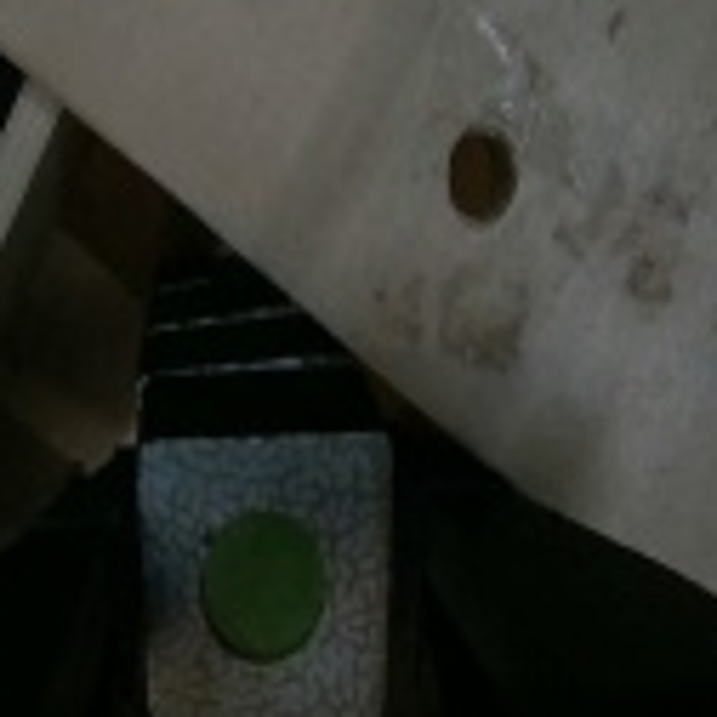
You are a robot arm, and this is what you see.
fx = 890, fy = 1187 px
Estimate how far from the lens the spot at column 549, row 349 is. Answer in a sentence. The spot at column 549, row 349 sits 12.5 centimeters from the camera.
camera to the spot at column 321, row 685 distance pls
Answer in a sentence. Along the camera's viewing axis, the spot at column 321, row 685 is 12.9 centimeters out.
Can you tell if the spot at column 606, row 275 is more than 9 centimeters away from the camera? yes
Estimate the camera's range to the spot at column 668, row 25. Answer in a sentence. Seen from the camera, the spot at column 668, row 25 lies at a depth of 12.0 centimeters.
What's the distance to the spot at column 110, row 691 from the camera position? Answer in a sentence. The camera sees the spot at column 110, row 691 at a depth of 10.8 centimeters.
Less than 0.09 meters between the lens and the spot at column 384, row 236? no
